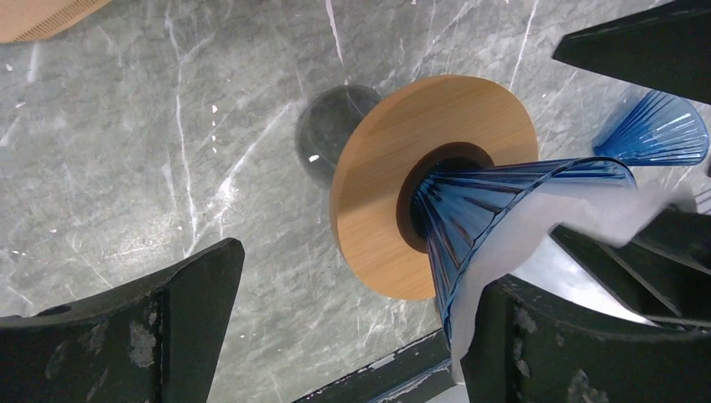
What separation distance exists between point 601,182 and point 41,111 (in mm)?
292

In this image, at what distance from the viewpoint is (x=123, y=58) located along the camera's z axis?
225 millimetres

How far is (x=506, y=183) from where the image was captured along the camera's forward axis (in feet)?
0.415

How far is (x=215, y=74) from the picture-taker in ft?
0.813

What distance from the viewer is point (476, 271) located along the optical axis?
0.108 meters

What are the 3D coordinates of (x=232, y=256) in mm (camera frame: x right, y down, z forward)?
(-47, 20, 138)

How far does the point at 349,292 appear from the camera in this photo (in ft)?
1.217

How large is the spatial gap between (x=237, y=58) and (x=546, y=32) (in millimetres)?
287

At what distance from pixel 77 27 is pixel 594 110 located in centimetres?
48.0

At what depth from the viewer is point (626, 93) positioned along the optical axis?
0.420 meters

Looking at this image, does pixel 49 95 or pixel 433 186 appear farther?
pixel 49 95

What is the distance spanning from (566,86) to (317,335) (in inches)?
14.58

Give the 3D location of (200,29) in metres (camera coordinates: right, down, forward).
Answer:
(-0.101, -0.114, 0.235)

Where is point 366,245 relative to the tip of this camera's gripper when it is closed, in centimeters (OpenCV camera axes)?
(1.2, 0.3, 2.6)

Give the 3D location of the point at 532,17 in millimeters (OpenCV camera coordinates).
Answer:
(164, -172, 330)

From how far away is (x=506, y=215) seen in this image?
111 mm

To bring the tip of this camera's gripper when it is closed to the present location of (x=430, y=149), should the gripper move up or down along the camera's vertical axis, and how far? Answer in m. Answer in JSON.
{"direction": "up", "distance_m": 0.042}

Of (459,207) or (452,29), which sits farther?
(452,29)

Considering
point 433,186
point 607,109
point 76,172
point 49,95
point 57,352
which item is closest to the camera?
point 57,352

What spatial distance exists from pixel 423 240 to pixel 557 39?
0.964 ft

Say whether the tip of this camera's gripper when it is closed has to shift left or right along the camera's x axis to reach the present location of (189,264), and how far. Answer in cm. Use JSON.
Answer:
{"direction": "left", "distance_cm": 4.3}

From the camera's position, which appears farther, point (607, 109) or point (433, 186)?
point (607, 109)

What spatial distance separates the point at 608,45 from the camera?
0.161 m

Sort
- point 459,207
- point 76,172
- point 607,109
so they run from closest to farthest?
point 459,207, point 76,172, point 607,109

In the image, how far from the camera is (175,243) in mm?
283

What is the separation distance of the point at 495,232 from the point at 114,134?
9.70 inches

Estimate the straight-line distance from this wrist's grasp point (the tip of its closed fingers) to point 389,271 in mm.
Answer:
48
